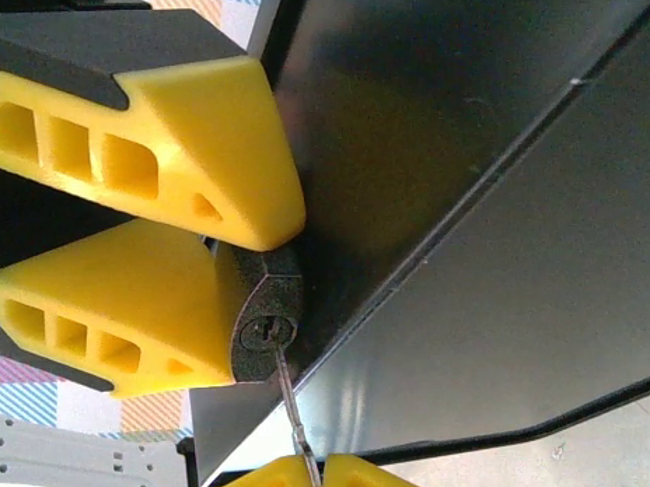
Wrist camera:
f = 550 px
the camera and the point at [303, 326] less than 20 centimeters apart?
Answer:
yes
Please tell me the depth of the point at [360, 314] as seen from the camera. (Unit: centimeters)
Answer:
9.7 centimeters
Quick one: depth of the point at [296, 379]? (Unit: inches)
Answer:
4.6 inches
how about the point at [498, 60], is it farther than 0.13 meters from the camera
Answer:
no
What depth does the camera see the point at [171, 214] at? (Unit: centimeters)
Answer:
9.8 centimeters
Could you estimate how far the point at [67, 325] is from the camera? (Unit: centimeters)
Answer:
12.3 centimeters
